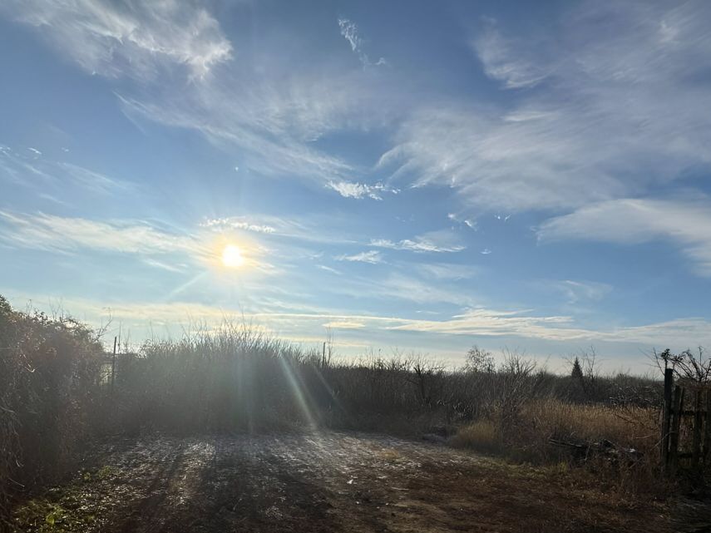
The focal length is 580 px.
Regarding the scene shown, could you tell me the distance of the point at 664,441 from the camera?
1080 centimetres

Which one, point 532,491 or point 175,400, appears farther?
point 175,400

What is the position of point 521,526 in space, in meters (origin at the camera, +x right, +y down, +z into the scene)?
(2.17, 3.40, 7.50)

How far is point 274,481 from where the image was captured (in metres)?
9.37

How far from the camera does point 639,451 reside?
11.5 meters

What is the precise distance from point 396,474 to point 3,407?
6942 millimetres

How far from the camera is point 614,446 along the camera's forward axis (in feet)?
40.1

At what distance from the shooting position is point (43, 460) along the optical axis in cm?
735

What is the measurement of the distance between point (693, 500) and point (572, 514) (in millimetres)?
3002

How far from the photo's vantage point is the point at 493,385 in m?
21.8

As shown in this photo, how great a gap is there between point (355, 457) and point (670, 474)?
6.09m

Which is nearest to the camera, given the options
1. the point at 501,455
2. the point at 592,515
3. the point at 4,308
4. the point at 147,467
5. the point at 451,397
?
the point at 4,308

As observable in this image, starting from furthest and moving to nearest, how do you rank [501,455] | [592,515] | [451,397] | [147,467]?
[451,397]
[501,455]
[147,467]
[592,515]

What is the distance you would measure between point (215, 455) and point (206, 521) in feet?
15.7

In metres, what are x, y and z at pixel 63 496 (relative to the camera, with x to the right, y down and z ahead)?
(-3.62, 2.87, 7.32)

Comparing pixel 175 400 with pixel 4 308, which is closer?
pixel 4 308

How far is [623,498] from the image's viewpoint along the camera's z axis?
9.27 metres

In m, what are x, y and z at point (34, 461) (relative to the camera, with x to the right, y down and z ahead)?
(-3.85, 2.35, 7.09)

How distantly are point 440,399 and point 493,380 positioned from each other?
7.69ft

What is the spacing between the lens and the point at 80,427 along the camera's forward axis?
892cm

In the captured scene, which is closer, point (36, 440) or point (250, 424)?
point (36, 440)

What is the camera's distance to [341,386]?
22726 mm

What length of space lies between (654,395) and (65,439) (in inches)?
491
